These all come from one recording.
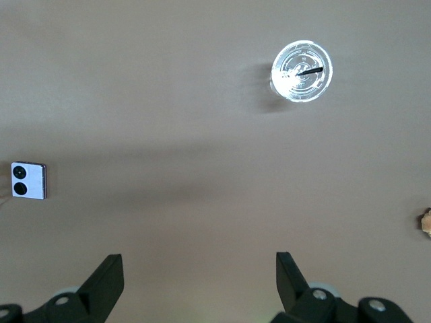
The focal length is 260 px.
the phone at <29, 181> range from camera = 61 cm
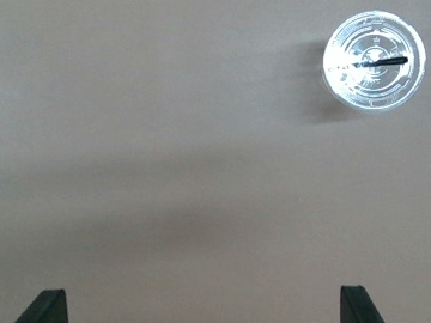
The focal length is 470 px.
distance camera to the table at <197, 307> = 63 cm
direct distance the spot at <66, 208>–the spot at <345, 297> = 54 cm
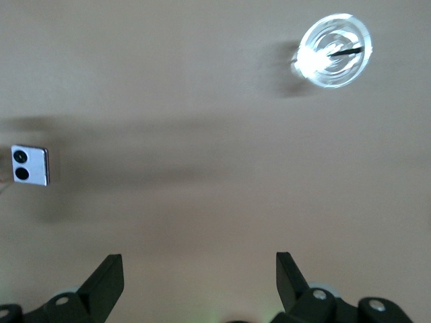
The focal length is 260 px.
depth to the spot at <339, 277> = 62 cm
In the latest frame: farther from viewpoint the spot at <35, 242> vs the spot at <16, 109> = the spot at <35, 242>
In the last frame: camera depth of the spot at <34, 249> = 65 cm
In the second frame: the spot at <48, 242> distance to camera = 64 cm
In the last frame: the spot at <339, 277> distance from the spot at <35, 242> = 75 cm
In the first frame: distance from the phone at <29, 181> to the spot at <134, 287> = 37 cm
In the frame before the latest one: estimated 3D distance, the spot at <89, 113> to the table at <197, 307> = 29 cm
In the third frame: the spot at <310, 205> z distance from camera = 57 cm
